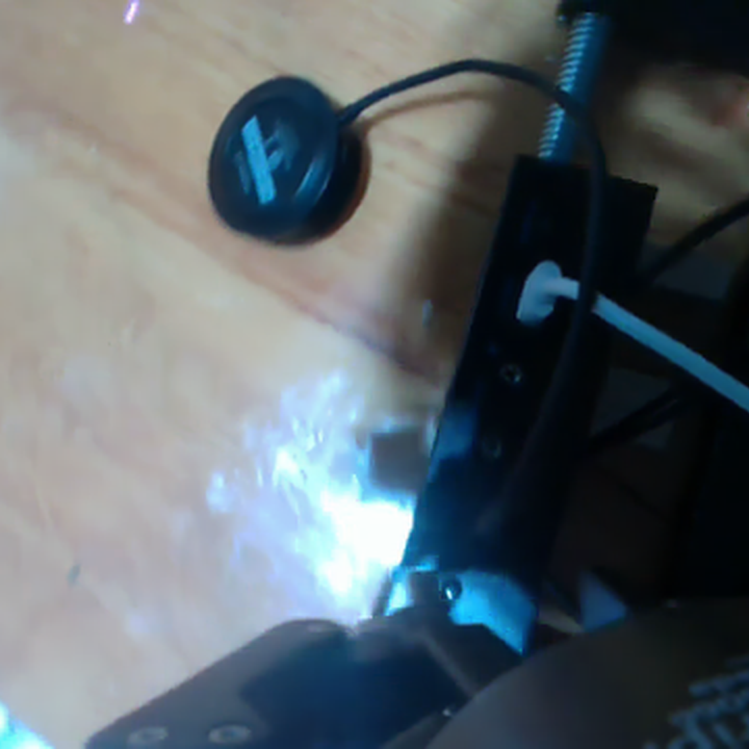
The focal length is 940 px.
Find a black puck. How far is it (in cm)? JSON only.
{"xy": [286, 157], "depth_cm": 33.0}
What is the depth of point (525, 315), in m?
0.267
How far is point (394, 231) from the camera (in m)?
0.360
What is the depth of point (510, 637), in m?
0.275
